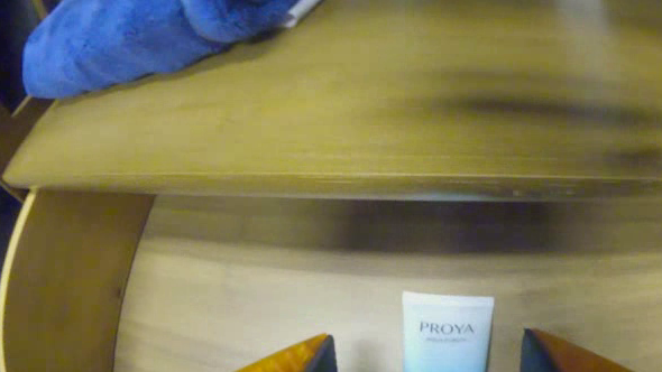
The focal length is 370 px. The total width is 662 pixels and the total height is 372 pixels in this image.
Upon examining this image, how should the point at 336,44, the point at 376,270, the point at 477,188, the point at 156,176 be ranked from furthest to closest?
the point at 376,270
the point at 336,44
the point at 156,176
the point at 477,188

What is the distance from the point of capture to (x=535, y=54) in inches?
4.90

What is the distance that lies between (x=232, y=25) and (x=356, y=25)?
0.199 feet

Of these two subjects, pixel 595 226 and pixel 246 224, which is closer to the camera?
pixel 595 226

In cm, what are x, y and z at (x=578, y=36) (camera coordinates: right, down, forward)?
(10.7, -8.3, 12.8)

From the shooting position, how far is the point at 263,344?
20.5 cm

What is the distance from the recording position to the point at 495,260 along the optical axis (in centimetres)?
19.9

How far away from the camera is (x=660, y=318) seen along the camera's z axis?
14.3cm

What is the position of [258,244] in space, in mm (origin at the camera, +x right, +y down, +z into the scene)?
(-50, 44, 240)

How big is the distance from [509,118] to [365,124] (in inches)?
1.87

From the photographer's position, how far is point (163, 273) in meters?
0.24

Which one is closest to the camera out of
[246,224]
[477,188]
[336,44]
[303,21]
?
[477,188]

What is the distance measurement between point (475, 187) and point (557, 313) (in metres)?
0.14

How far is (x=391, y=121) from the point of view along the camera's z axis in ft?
0.38

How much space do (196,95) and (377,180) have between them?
0.10 metres

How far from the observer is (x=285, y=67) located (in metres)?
0.15

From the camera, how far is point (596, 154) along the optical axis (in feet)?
0.30

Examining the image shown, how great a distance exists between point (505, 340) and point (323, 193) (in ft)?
0.49

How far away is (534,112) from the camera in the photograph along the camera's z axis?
106 mm

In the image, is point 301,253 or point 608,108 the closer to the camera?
point 608,108

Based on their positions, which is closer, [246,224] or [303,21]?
[303,21]

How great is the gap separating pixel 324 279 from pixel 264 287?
0.04 metres

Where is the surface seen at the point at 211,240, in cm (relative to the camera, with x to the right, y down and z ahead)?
(-8.7, 4.2, 25.0)
